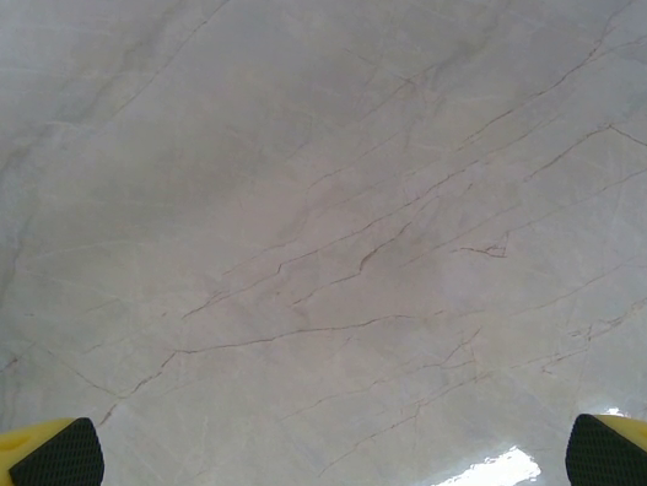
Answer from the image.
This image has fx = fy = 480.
| the spot at column 227, row 44 distance to camera | 8 in |
| the spot at column 389, row 475 → the spot at column 92, row 367 length | 6 in |
| farther one between the spot at column 501, row 252 and the spot at column 92, row 367 | the spot at column 92, row 367 |
| the spot at column 389, row 475 camera range | 8 in |
| depth at the spot at column 289, row 27 | 8 in |
| camera-to-spot at column 39, row 284 distance | 9 in |
